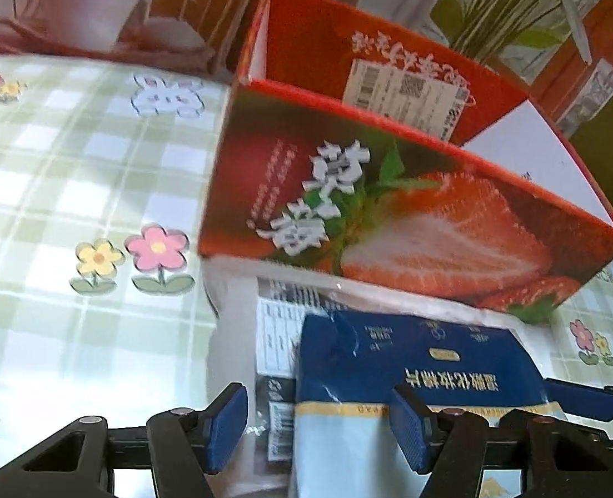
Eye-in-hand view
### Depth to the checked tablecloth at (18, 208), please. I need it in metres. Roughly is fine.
Approx. 0.23 meters

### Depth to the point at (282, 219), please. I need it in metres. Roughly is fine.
Approx. 0.23 meters

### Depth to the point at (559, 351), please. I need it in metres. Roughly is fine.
Approx. 0.32 meters

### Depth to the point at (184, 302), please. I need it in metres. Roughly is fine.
Approx. 0.24 meters

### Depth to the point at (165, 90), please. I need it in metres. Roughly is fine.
Approx. 0.37 meters

